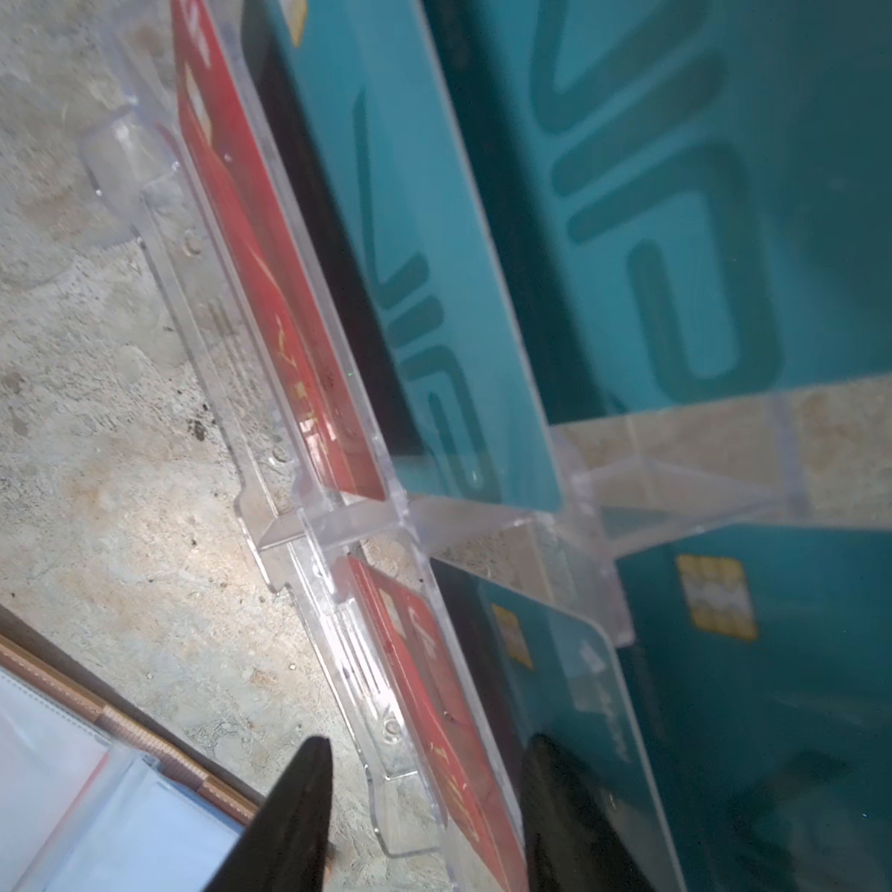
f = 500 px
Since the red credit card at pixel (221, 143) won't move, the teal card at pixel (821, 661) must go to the left in the image to meet it.
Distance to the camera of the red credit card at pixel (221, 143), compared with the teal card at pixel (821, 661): farther.
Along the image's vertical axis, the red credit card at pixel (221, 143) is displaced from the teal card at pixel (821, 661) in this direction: up.
